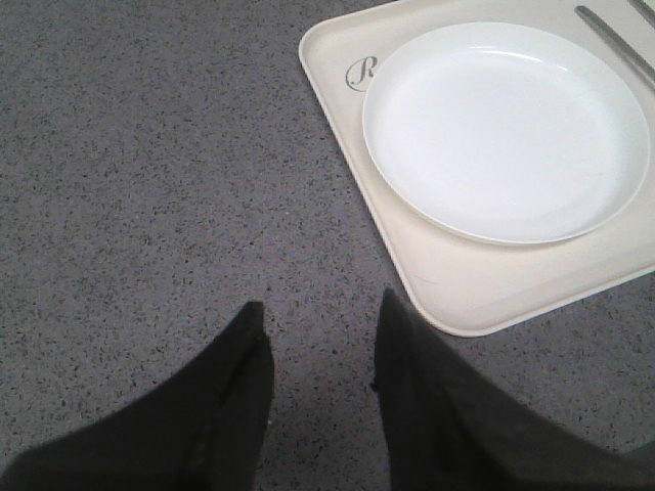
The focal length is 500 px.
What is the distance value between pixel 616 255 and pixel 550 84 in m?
0.138

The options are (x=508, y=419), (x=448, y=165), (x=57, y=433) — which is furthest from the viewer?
(x=448, y=165)

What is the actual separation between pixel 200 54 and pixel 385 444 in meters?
0.311

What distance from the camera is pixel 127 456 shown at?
0.202ft

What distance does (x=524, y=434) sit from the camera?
0.226 ft

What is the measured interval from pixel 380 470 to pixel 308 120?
23.0 cm

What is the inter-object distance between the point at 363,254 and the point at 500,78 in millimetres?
177

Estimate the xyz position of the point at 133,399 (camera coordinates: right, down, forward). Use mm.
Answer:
(-104, 94, 270)

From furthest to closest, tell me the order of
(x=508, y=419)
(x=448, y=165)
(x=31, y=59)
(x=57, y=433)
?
(x=31, y=59) → (x=448, y=165) → (x=57, y=433) → (x=508, y=419)

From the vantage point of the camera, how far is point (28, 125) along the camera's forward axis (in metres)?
0.366

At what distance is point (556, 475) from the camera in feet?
0.194

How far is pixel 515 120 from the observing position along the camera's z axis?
0.355m

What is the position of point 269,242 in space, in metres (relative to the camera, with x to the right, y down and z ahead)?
(-0.037, 0.013, 0.315)

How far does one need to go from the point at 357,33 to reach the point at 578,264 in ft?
0.782

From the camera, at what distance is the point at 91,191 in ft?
1.103

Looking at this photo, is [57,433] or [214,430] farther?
[57,433]

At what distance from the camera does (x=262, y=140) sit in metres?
0.354

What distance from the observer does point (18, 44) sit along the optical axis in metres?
0.408

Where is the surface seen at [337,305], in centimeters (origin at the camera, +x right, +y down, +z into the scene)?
(0.5, 4.8, 29.4)

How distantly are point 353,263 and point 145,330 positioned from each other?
0.127 meters

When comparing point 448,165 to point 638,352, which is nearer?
point 638,352

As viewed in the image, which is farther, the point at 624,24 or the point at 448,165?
the point at 624,24

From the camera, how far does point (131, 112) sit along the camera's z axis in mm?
370
